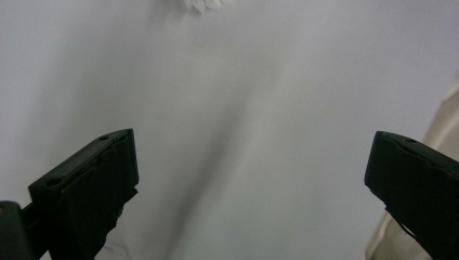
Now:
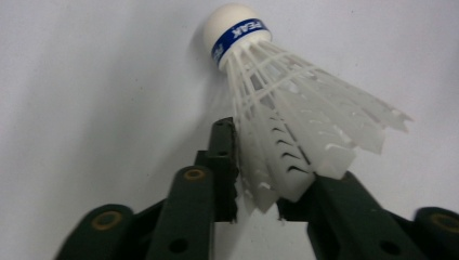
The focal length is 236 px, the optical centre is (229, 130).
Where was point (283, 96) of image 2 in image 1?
out of view
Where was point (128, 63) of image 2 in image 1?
out of view
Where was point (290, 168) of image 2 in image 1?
out of view
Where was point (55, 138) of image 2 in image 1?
out of view
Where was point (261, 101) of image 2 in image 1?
out of view
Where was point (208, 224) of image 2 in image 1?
on the gripper
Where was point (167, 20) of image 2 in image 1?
out of view
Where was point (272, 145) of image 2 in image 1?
out of view
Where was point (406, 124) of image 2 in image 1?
out of view
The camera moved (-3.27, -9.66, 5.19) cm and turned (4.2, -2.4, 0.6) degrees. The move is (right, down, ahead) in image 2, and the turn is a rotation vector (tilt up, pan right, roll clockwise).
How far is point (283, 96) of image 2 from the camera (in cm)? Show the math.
Match in image 1: out of view, so can't triangulate
Depth by eye ≈ 7.2 cm
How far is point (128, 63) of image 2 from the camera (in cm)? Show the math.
Match in image 1: out of view, so can't triangulate
Depth by eye ≈ 10.9 cm
